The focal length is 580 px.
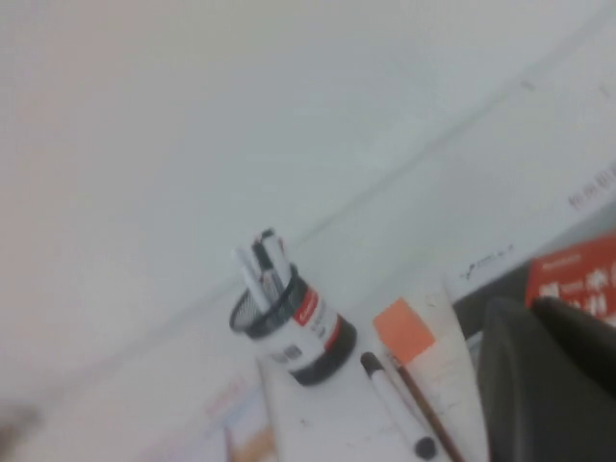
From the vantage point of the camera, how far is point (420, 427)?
0.426 meters

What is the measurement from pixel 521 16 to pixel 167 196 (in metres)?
0.538

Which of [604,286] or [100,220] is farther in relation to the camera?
[100,220]

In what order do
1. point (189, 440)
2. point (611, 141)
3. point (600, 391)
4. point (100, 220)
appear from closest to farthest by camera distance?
point (600, 391), point (611, 141), point (189, 440), point (100, 220)

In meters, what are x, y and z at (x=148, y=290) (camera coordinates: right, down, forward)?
(-0.252, 0.088, 0.968)

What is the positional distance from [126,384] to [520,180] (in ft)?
2.414

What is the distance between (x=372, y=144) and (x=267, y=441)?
0.439 meters

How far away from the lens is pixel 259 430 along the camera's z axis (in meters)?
0.593

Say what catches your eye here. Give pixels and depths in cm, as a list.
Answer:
- pen (393, 404): 46.5 cm
- holder (297, 333): 56.6 cm

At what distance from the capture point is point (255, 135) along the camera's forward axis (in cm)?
81.4

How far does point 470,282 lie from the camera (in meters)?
0.511

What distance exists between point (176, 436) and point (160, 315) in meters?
0.308

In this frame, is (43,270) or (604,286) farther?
(43,270)

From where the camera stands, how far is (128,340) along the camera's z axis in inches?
40.17

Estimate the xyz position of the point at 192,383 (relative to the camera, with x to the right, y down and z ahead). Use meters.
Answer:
(-0.151, 0.204, 0.812)

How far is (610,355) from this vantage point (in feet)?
0.297

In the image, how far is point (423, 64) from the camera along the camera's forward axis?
2.519ft

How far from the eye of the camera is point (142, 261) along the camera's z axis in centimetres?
93.3
